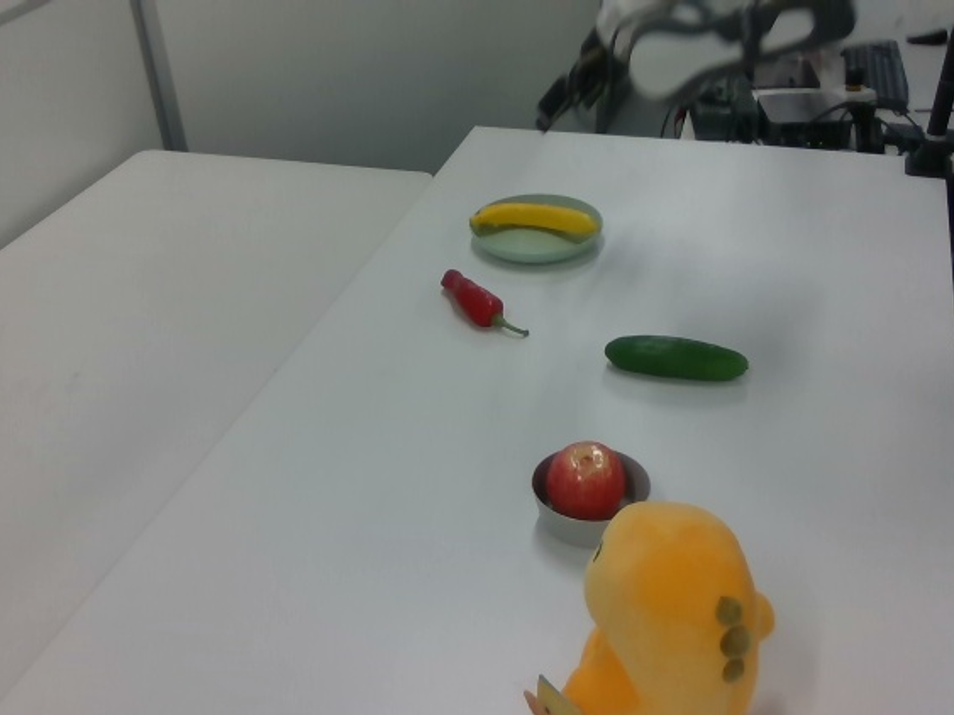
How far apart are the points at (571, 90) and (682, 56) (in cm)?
23.2
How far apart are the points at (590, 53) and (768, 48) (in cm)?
30.2
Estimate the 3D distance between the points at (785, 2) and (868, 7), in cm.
7.7
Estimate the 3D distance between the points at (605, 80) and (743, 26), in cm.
28.2
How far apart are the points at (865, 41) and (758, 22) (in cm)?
10.3
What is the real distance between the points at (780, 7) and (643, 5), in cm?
21.9
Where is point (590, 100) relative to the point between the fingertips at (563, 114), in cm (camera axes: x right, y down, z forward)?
3.9, -2.2, 1.0
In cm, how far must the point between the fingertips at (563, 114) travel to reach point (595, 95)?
5.1
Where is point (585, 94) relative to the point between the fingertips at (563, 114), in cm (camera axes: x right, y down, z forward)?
1.7, -0.3, -8.4
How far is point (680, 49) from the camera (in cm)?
110.1
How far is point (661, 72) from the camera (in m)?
1.122
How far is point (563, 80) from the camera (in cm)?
131.8
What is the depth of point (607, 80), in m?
1.315
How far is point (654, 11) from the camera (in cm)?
119.9
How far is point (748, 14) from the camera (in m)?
1.043
